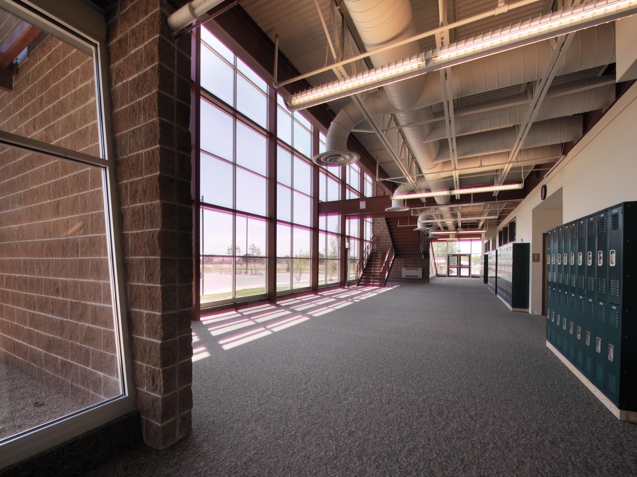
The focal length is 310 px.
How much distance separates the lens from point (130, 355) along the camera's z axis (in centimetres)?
214

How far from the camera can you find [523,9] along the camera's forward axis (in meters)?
4.21

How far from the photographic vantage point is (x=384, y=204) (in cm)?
1113

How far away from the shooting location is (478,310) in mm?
8647

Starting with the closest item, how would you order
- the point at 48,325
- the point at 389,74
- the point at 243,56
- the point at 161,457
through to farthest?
the point at 161,457 → the point at 48,325 → the point at 389,74 → the point at 243,56

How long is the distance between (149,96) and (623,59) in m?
3.87

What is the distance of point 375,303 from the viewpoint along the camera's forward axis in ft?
31.3

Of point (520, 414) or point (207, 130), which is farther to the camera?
point (207, 130)

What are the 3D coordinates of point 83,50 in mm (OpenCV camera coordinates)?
(-1718, -1372, 2178)

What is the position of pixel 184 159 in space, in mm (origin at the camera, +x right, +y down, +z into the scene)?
(-972, -569, 2187)

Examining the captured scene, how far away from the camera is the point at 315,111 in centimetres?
666

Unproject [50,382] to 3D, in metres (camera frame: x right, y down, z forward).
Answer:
(-2.06, 1.11, 2.28)

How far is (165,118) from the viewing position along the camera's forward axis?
2042 mm

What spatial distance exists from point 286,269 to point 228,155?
4.30 metres

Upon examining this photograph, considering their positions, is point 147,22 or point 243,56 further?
point 243,56

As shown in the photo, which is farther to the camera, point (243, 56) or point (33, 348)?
point (243, 56)

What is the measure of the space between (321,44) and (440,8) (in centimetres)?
310

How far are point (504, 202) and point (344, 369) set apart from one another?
11463 millimetres

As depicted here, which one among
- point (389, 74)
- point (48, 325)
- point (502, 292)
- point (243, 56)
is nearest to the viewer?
point (48, 325)

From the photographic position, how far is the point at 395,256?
1860 centimetres

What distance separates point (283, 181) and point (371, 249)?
9082mm

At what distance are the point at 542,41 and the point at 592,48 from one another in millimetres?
495

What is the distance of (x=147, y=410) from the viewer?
6.81 feet
